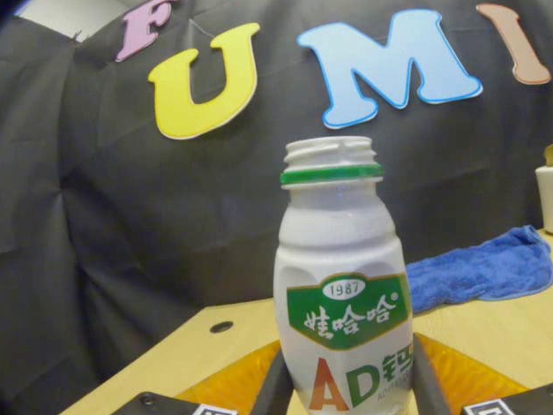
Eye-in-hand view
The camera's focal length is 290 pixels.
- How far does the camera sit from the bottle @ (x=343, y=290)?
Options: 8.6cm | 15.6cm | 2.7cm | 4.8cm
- 8.6cm
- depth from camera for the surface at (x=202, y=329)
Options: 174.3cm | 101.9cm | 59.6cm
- 59.6cm
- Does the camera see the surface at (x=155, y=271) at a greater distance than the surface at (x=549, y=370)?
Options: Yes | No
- Yes
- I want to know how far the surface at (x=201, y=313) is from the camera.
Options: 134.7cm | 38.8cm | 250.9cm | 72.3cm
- 72.3cm
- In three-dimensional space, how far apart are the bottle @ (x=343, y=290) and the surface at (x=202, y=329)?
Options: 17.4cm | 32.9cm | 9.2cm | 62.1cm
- 62.1cm
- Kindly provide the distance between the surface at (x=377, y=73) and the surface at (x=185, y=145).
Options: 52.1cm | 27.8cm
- 52.1cm
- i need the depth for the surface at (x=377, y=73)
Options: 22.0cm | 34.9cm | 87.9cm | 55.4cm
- 55.4cm
